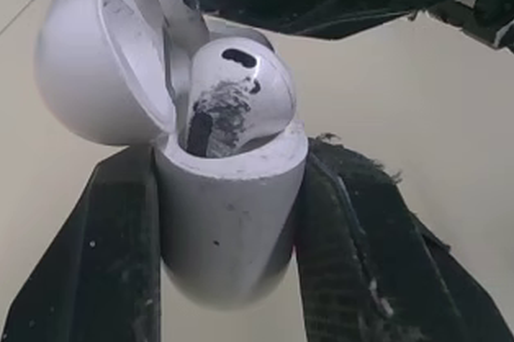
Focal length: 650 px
If a detector's box slid from the lid onto the small earbud @ (241, 99) by mistake, did it slide right or left?
=> right
If the image were flipped top-to-bottom, would the lid lie to the left or right of the small earbud @ (241, 99)?
=> left
